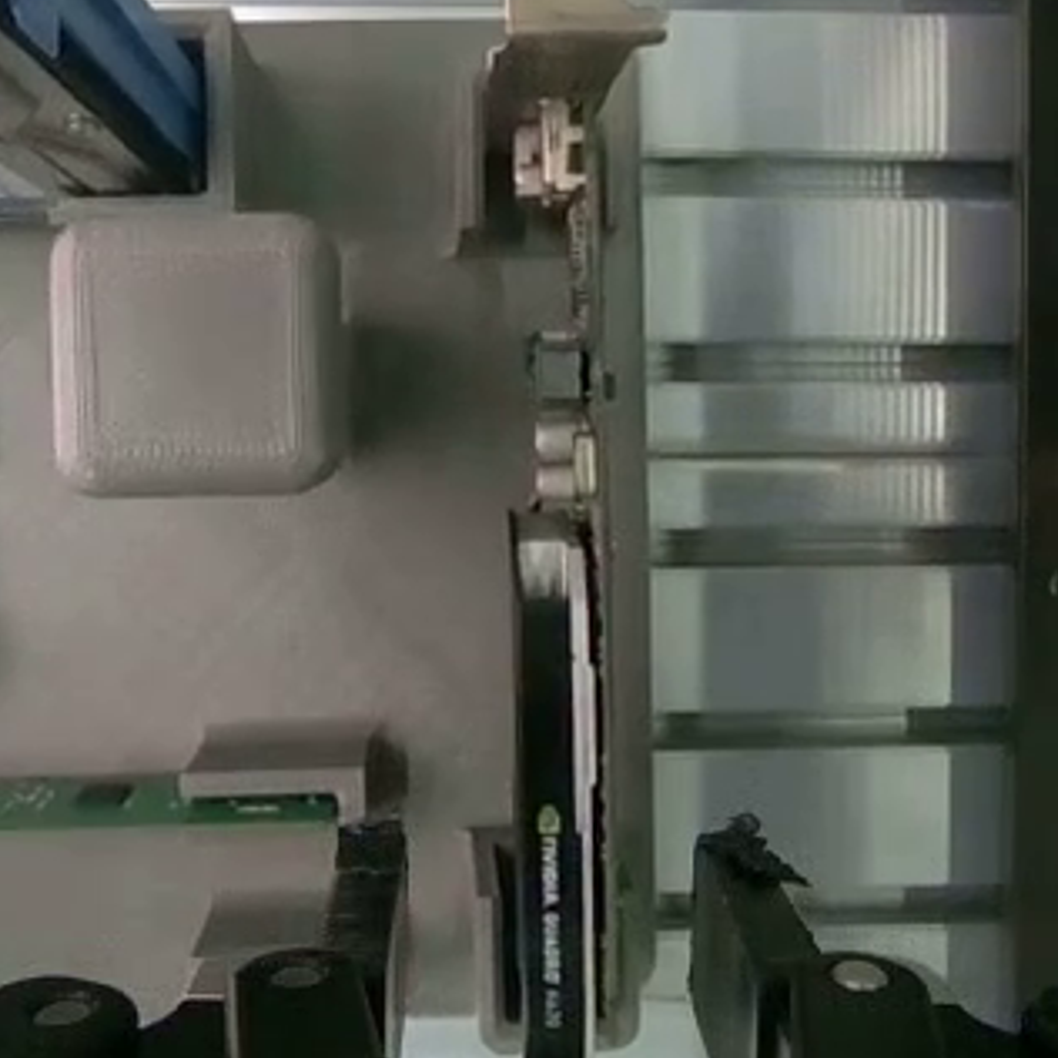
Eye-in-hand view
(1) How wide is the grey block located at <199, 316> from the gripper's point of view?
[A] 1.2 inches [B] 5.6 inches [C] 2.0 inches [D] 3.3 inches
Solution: [A] 1.2 inches
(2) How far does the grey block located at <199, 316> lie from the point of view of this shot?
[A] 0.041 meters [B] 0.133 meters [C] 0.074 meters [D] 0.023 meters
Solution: [B] 0.133 meters
